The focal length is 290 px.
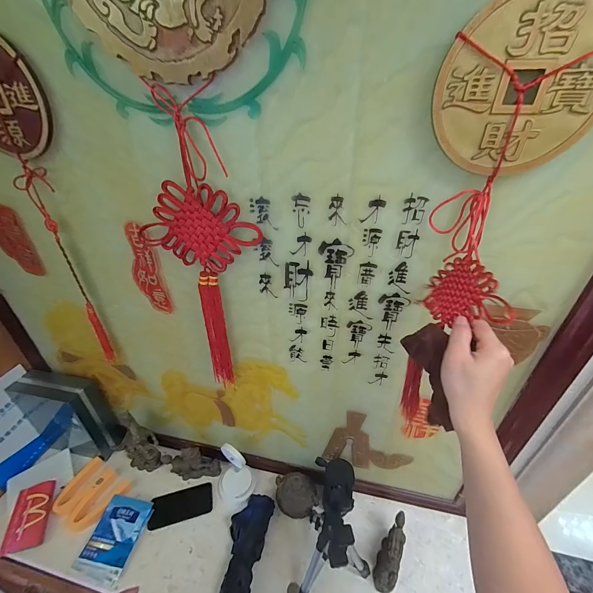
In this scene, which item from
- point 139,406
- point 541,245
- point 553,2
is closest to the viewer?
point 553,2

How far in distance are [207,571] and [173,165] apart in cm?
87.4

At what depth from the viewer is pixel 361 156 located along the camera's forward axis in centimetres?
38.4

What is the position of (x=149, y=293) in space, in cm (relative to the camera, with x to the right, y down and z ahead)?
(-30.4, -0.7, 59.2)

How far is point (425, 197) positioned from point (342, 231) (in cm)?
12.2

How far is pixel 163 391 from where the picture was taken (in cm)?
78.9

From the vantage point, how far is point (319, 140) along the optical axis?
0.39 m

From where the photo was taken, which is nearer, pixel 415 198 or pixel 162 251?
pixel 415 198

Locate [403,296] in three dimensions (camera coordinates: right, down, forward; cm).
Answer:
(17.7, 0.0, 47.4)

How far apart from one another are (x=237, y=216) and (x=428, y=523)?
89.0 cm

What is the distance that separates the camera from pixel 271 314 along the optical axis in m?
0.56

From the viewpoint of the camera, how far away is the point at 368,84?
343 mm

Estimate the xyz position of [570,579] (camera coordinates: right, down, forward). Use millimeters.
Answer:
(1344, 1390, 1405)

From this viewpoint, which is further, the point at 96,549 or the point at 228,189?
the point at 96,549

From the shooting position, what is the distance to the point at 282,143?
393 millimetres

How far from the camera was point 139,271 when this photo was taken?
56.6 cm

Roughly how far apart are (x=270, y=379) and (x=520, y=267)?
0.51 meters

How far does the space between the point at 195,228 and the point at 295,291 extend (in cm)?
19.9

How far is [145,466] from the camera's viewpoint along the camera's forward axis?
85.5cm

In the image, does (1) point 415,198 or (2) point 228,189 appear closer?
(1) point 415,198

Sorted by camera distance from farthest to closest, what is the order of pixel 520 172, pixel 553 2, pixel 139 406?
pixel 139 406 → pixel 520 172 → pixel 553 2

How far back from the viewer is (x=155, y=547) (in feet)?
2.27

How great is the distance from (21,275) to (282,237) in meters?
0.60
